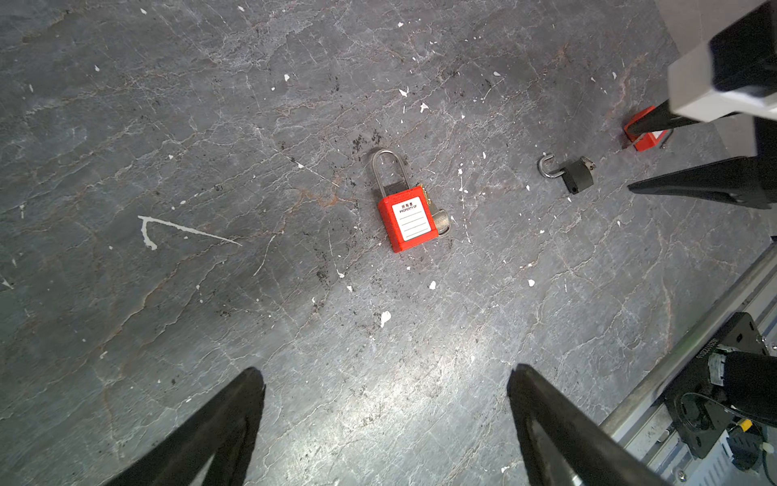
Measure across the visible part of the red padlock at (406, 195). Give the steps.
Real span ≈ 9.0 cm
Edge pixels: (390, 150), (423, 242)
Span in the image = √((423 - 390)² + (242 - 150)²) = 98 px
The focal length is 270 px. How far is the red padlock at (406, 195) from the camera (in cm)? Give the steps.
Depth = focal length × real span / span in the image = 270 × 9.0 / 98 = 24.8 cm
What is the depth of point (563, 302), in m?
0.290
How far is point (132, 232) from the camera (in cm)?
19.1
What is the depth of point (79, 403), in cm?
16.9
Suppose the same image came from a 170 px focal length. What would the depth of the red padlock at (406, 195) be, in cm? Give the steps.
Depth = focal length × real span / span in the image = 170 × 9.0 / 98 = 15.6 cm
